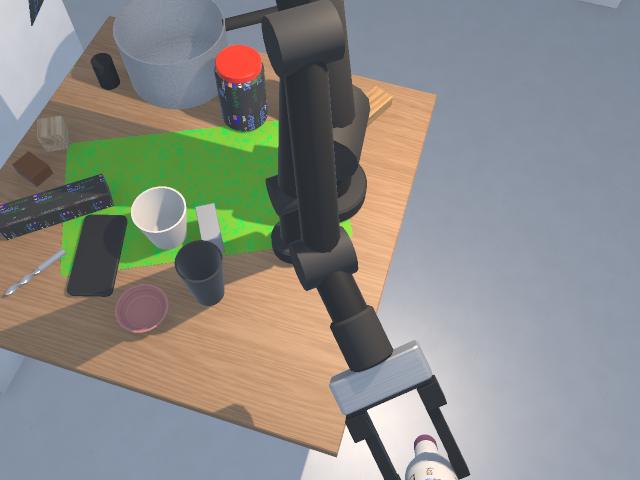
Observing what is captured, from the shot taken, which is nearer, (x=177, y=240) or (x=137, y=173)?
(x=177, y=240)

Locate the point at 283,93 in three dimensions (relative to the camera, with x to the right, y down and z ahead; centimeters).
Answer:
(-3.7, -15.0, 59.7)

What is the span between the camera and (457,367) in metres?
1.493

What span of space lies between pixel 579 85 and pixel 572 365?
0.996 metres

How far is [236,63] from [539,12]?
5.246 feet

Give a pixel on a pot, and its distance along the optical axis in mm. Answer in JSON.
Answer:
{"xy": [175, 42], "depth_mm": 1188}

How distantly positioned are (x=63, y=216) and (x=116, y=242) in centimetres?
10.3

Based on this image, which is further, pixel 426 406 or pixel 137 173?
pixel 137 173

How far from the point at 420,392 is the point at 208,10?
838mm

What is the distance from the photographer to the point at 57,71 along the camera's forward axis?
129.8 centimetres

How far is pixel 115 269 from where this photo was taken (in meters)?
0.934

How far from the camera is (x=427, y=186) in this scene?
176.2cm

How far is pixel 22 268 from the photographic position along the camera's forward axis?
94.0cm

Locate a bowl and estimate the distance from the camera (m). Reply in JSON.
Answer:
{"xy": [141, 308], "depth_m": 0.907}

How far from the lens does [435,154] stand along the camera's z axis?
182.2cm

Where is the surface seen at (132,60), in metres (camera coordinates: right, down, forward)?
(-0.327, -0.313, 1.019)

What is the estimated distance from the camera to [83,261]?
0.939m

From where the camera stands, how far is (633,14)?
2.156 meters

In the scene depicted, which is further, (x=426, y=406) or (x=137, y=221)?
(x=137, y=221)
